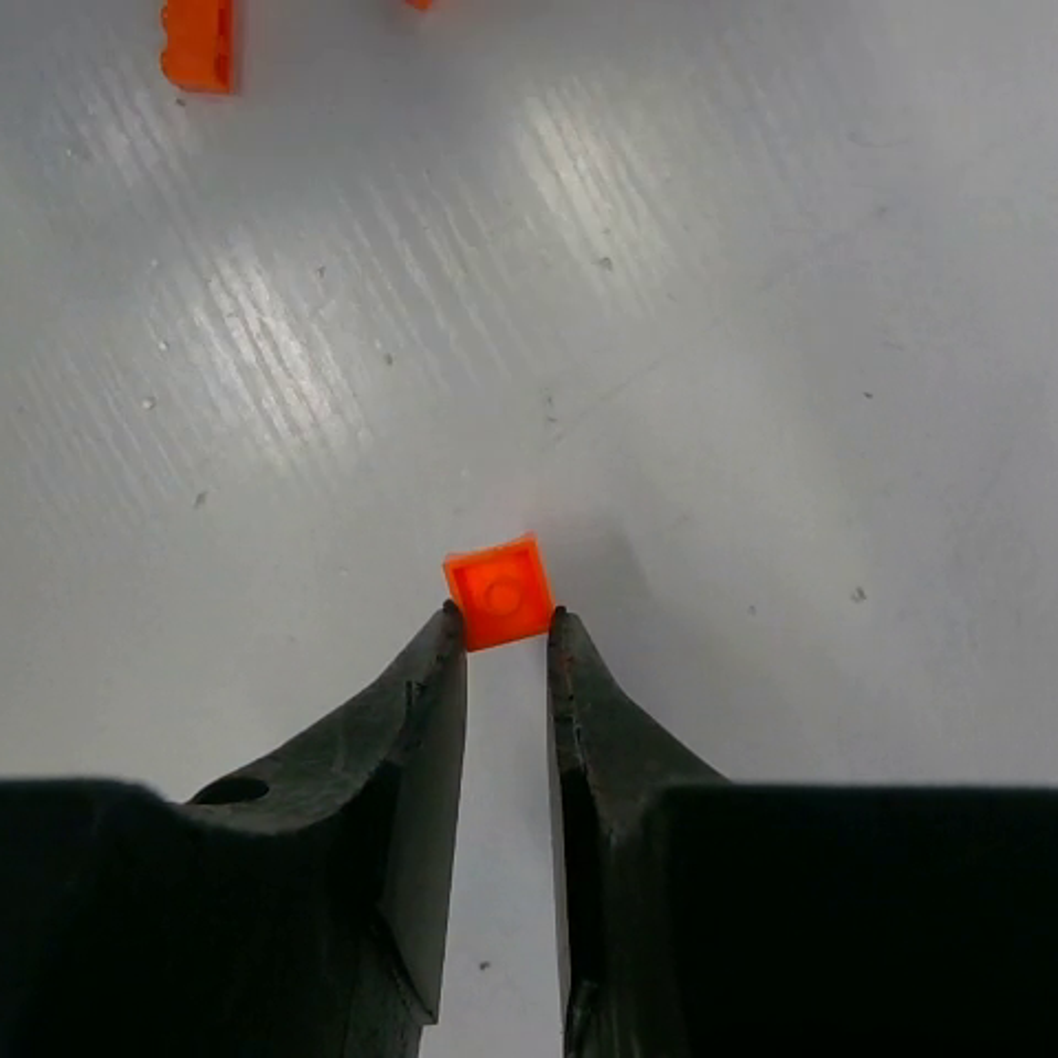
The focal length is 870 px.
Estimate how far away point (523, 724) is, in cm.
19.1
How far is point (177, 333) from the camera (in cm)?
17.7
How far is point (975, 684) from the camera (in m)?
0.187
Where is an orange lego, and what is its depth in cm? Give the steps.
Position in the image: (499, 589)
Edge pixels: (488, 547), (514, 641)
Apparent size = sqrt((514 - 488)^2 + (641 - 547)^2) = 98 px
Physical size: about 1.7 cm
Depth = focal length * physical size / apparent size = 870 * 1.7 / 98 = 15.1 cm
